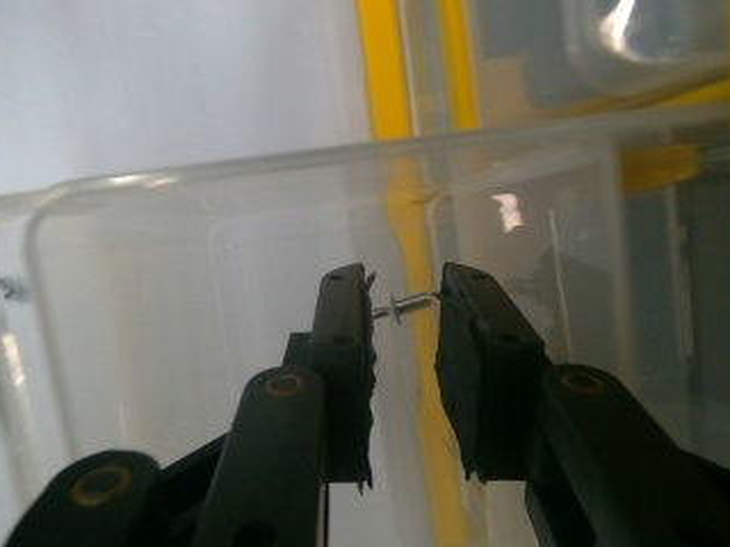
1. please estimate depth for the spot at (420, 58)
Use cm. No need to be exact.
22 centimetres
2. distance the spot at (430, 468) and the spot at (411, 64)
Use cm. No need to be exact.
21 centimetres
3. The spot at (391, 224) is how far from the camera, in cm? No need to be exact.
26 centimetres
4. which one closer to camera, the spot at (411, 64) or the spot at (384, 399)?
the spot at (411, 64)
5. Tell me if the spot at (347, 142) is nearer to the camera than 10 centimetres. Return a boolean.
false
